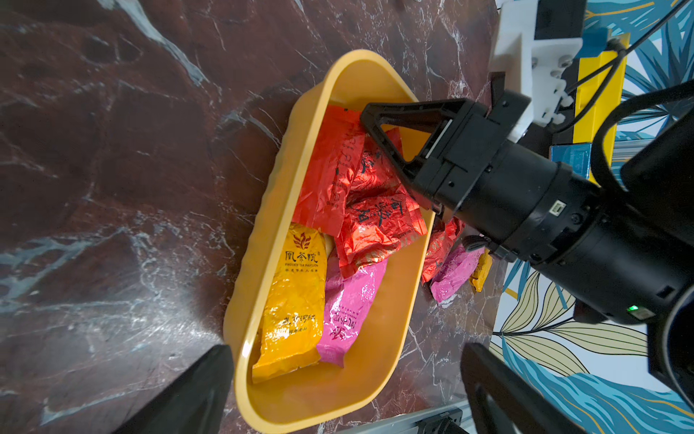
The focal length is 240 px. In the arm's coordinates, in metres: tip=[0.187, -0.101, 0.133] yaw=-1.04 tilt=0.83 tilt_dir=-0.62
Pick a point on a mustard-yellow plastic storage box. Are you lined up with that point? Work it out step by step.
Mustard-yellow plastic storage box: pixel (316, 394)
Where the gripper would land if lowered vertically: (258, 289)
Error right in the picture ≈ 0.041 m
Error up in the picture ≈ -0.095 m
Picture right, in the arm's axes = (cos(yaw), sin(yaw)) = (cos(-1.04), sin(-1.04)) = (0.506, -0.862)
Picture up, in the arm's axes = (-sin(yaw), cos(yaw)) = (0.862, 0.506)
Move = error right × picture right + error up × picture up = 0.041 × (0.506, -0.862) + (-0.095) × (0.862, 0.506) = (-0.061, -0.083) m
Target = tip + move = (0.187, -0.101) + (-0.061, -0.083) = (0.126, -0.184) m
Length of the move = √((-0.061)² + (-0.083)²) = 0.103 m
Lined up (within 0.02 m)? 0.103 ≥ 0.02, so no
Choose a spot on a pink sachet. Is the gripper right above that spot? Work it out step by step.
Pink sachet: pixel (350, 294)
Where the gripper would land if lowered vertically: (258, 289)
Error right in the picture ≈ 0.092 m
Error up in the picture ≈ -0.038 m
Picture right, in the arm's axes = (cos(yaw), sin(yaw)) = (cos(-1.04), sin(-1.04)) = (0.506, -0.862)
Picture up, in the arm's axes = (-sin(yaw), cos(yaw)) = (0.862, 0.506)
Move = error right × picture right + error up × picture up = 0.092 × (0.506, -0.862) + (-0.038) × (0.862, 0.506) = (0.014, -0.099) m
Target = tip + move = (0.187, -0.101) + (0.014, -0.099) = (0.201, -0.200) m
Length of the move = √(0.014² + (-0.099)²) = 0.100 m
Lined up (within 0.02 m)? 0.100 ≥ 0.02, so no
